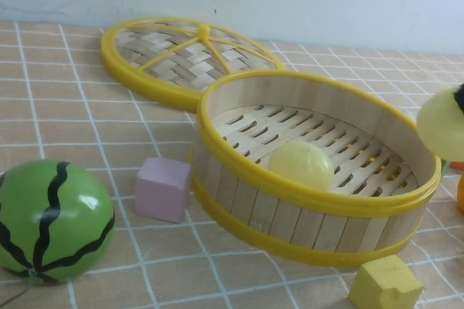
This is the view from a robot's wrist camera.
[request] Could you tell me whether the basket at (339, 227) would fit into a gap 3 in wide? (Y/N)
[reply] N.
